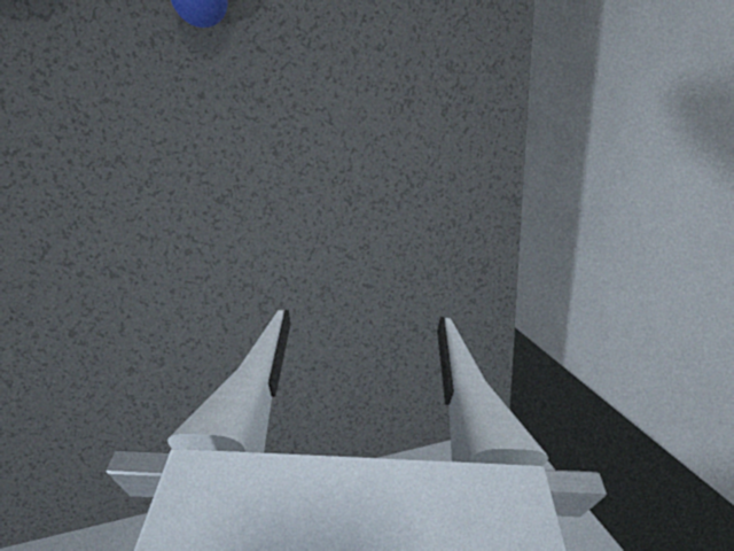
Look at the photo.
Could you estimate how far the spot at (125, 139) is from the camera in centimeters? Return JSON.
=> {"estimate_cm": 34.6}
Could you estimate how far the spot at (451, 223) is from the camera in centimeters? Return JSON.
=> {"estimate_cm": 44.0}
Could you estimate how far the spot at (23, 486) is from the camera in centimeters? Return JSON.
=> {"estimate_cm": 42.7}
Could you estimate how far the spot at (348, 248) is from the camera in centimeters? Return JSON.
=> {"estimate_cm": 42.3}
Could you estimate how far the spot at (498, 153) is from the camera in centimeters? Return JSON.
=> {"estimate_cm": 42.6}
Could you estimate how far the spot at (302, 519) is from the camera in centimeters? Return JSON.
=> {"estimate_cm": 8.6}
How much distance lies between the spot at (325, 26) and the spot at (498, 153), point to point in centimeters? Return JSON.
=> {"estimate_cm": 19.9}
